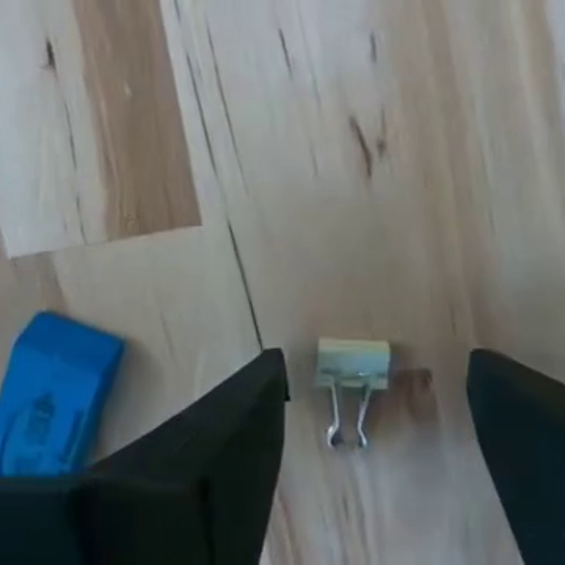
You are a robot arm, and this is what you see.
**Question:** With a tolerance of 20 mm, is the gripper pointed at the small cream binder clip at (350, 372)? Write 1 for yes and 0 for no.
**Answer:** 1

